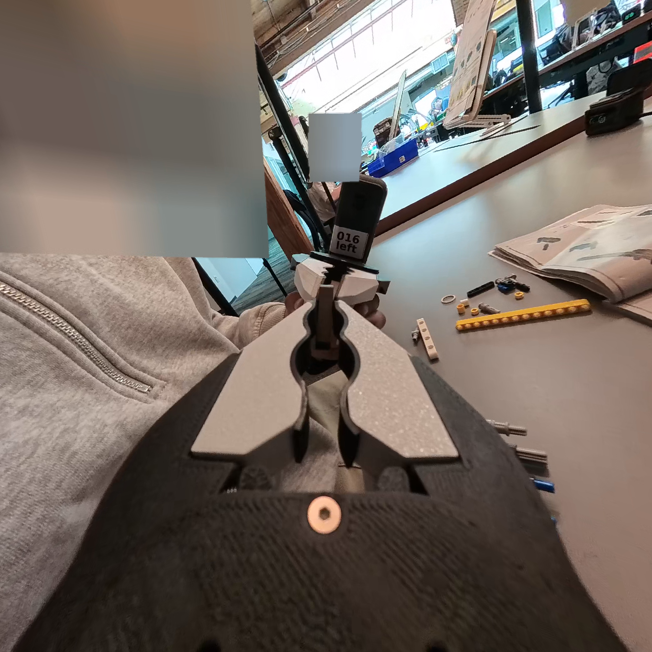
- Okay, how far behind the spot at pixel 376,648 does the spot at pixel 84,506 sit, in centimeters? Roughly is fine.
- 9 centimeters
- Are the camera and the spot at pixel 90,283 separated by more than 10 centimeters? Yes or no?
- yes
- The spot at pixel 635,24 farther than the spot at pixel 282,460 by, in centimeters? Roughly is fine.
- 143 centimeters
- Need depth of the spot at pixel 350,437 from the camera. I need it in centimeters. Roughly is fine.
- 7 centimeters
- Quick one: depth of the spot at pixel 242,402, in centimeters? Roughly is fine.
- 8 centimeters
